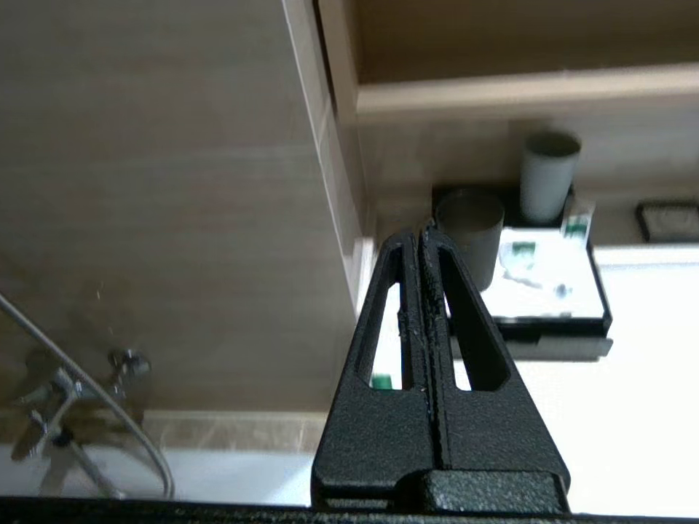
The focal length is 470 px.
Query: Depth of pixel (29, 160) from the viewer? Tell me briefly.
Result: Around 487 mm.
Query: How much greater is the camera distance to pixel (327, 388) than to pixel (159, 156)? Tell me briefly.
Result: By about 317 mm.
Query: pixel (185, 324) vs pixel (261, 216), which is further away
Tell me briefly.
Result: Pixel (185, 324), by depth.
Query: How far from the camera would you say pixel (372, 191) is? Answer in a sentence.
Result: Its depth is about 766 mm.
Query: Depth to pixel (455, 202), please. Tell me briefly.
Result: Close to 549 mm.
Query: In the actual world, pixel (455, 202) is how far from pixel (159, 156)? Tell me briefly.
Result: Best guess: 321 mm.
